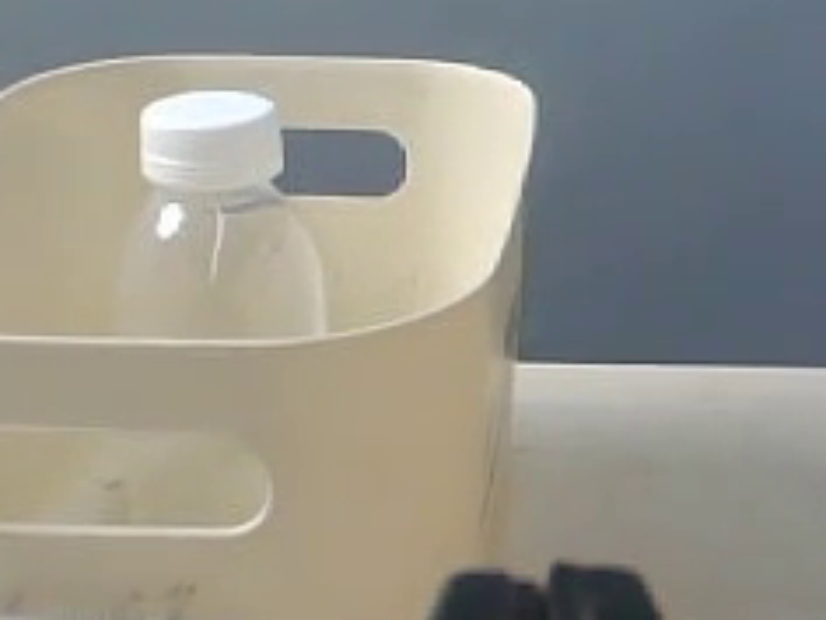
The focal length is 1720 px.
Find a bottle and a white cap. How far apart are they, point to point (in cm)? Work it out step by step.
Bottle: at (222, 260), depth ≈ 50.0 cm
White cap: at (204, 138), depth ≈ 48.5 cm
Offset in the image plane ≈ 3.5 cm
Depth offset = 50.0 − 48.5 = 1.5 cm
Total distance = √(offset in the image plane² + depth offset²) = √(3.5² + 1.5²) = 3.8 cm
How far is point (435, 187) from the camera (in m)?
0.612
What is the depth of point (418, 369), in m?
0.402
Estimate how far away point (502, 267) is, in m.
0.448
